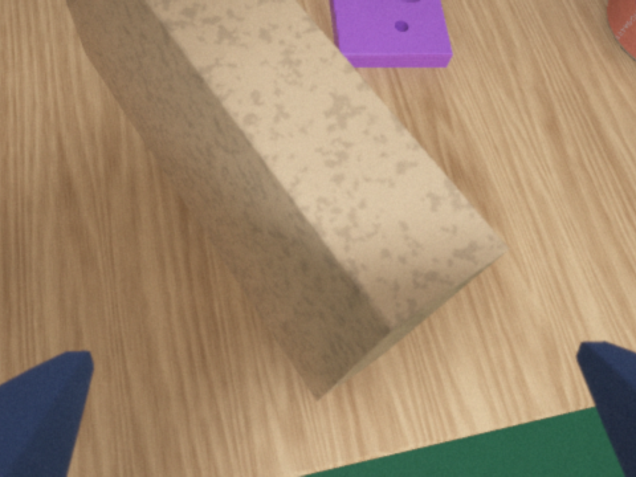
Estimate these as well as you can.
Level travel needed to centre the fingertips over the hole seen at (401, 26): 23.1 centimetres
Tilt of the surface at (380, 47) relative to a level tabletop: 2°
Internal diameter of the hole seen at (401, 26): 0.9 centimetres
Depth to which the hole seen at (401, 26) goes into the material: 0.6 centimetres
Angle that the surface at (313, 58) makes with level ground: 0°
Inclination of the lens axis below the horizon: 66°
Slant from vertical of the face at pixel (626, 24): 0°
